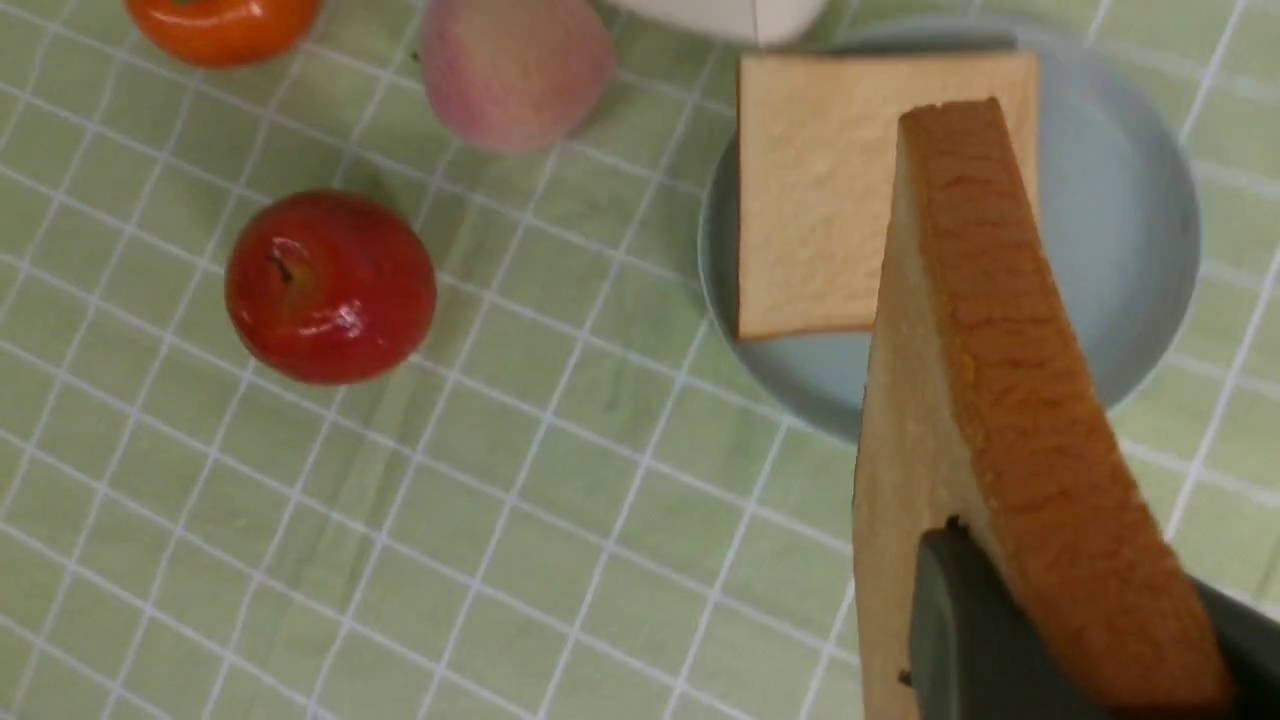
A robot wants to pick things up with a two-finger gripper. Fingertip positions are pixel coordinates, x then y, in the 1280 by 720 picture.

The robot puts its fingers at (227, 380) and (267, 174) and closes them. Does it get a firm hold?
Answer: No

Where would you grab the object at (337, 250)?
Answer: [[312, 394], [355, 183]]

